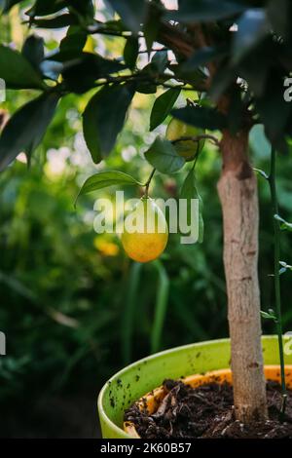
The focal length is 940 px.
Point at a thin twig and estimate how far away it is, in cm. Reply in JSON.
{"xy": [277, 276], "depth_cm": 76.7}
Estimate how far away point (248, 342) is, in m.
0.76
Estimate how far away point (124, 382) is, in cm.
81.5
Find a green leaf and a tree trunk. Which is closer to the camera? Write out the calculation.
Green leaf: at (105, 119), depth ≈ 65.2 cm
Tree trunk: at (241, 277), depth ≈ 75.0 cm
Comparison: 65.2 < 75.0
Closer to the camera: green leaf
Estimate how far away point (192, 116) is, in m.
0.68
